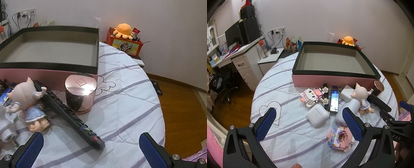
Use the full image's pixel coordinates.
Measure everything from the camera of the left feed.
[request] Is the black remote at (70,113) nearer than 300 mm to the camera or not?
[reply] yes
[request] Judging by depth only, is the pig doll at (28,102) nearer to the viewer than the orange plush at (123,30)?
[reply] yes
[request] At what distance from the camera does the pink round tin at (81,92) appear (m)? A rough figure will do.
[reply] Close to 0.15 m.
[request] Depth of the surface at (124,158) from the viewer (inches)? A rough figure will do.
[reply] The camera is 5 in from the surface at (124,158).
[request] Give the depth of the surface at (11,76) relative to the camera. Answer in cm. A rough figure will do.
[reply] Somewhere near 17 cm.
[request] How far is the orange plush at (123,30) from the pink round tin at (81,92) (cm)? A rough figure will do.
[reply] About 99 cm.
